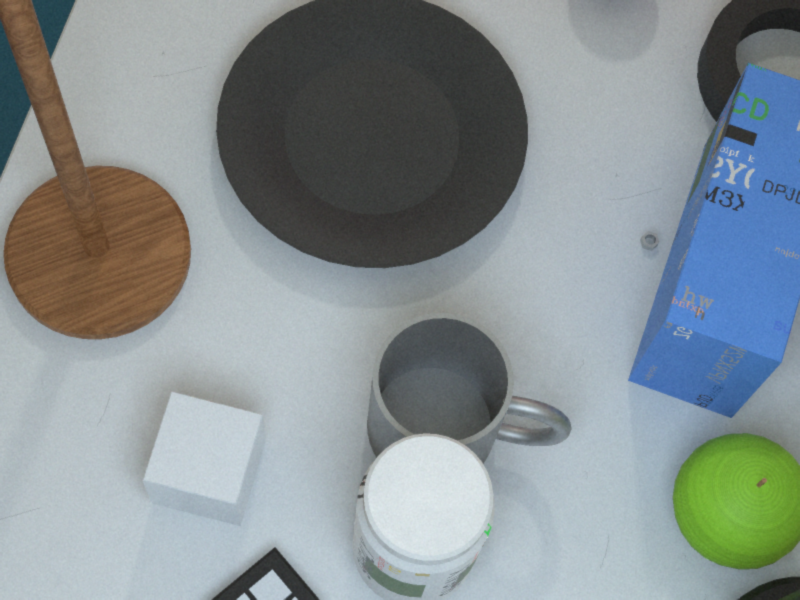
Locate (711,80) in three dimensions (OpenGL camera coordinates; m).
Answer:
(0.191, 0.135, -0.900)

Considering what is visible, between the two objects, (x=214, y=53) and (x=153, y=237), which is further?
(x=214, y=53)

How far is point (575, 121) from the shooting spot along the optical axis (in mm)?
910

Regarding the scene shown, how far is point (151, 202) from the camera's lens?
85.9 centimetres

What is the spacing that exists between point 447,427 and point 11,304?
26.1cm

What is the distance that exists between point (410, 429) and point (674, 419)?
6.00 inches

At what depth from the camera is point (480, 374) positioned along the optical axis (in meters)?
0.815

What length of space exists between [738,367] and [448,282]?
18.1 centimetres

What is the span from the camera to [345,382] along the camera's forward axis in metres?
0.839

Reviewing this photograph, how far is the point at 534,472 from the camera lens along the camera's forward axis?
826mm

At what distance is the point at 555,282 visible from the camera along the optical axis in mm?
869

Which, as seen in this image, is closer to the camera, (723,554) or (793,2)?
(723,554)

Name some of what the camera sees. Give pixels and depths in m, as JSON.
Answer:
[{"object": "plate", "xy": [372, 131], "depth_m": 0.895}, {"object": "box", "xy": [732, 256], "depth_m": 0.772}]

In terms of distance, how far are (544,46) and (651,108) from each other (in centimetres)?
7.8

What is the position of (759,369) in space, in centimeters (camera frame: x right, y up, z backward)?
(18.9, -3.6, -77.0)

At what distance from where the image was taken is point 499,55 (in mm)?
904

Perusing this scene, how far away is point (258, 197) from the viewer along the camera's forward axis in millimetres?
863
